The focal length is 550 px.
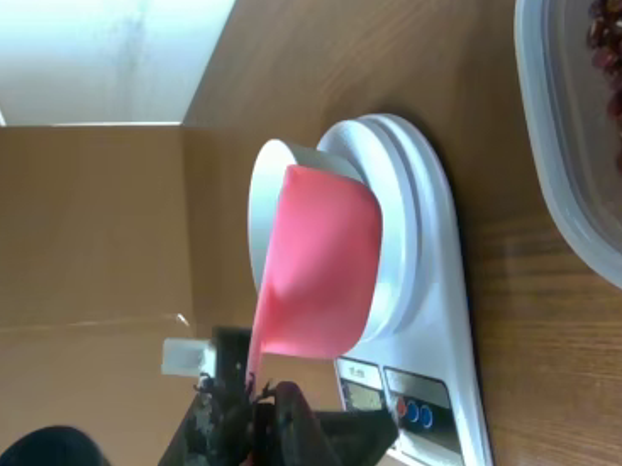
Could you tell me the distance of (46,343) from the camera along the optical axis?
1025 mm

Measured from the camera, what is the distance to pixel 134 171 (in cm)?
112.7

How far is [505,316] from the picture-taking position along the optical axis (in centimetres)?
28.8

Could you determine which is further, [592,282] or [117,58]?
[117,58]

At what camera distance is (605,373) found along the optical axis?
9.30 inches

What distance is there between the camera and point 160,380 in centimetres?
108.6

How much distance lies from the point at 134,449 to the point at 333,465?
3.656 feet

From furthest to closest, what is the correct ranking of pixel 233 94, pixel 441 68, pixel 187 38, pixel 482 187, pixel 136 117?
pixel 136 117 → pixel 187 38 → pixel 233 94 → pixel 441 68 → pixel 482 187

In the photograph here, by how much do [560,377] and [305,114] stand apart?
33.4 centimetres

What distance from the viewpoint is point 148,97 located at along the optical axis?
3.313ft

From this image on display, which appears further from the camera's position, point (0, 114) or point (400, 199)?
point (0, 114)

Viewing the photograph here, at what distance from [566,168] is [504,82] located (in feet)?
0.45

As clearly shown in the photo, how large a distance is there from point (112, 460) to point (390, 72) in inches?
37.65

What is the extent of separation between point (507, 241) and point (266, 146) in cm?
15.6

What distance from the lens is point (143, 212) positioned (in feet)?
3.68

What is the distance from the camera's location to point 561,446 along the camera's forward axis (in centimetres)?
26.0

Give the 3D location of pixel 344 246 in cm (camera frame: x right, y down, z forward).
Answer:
(0.7, 0.3, 11.8)

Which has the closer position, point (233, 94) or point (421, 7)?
point (421, 7)

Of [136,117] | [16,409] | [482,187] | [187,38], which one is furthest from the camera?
[136,117]

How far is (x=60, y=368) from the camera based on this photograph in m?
1.03

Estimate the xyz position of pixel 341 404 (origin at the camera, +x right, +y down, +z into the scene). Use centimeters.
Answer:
(2.5, 14.4, 47.5)

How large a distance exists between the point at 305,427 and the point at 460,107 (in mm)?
267

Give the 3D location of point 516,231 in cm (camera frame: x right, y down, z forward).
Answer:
(9.9, -0.1, 27.8)
